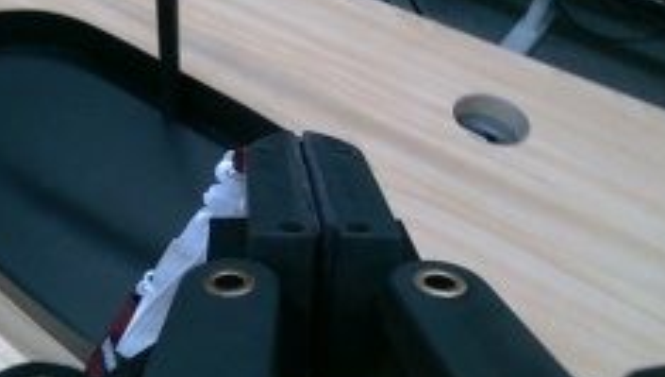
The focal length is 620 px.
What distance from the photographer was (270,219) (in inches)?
3.33

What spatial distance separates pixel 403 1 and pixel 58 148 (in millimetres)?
1551

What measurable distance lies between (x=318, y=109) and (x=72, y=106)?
15.6 cm

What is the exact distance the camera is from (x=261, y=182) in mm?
95

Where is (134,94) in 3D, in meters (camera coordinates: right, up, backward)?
(-0.125, 0.059, -0.375)

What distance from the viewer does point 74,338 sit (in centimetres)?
24.4

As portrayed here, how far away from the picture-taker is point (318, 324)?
0.284 ft

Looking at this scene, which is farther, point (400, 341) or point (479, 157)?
point (479, 157)

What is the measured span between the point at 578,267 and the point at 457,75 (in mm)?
164

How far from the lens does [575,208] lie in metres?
0.376

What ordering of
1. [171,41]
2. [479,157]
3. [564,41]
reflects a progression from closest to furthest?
[171,41] < [479,157] < [564,41]

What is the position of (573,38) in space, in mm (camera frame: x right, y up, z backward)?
(654, 416, -1780)

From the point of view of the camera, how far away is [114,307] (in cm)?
27.9

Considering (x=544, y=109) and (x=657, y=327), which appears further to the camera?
(x=544, y=109)

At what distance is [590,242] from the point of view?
0.359 m

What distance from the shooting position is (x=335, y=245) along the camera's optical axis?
0.082m

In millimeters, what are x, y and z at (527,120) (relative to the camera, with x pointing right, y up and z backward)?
(127, 45, -424)

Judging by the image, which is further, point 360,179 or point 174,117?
point 174,117

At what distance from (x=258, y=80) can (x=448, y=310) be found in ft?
1.169

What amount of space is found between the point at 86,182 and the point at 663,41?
189.4 centimetres

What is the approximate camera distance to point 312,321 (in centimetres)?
8.6

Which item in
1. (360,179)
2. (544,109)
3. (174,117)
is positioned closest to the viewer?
(360,179)
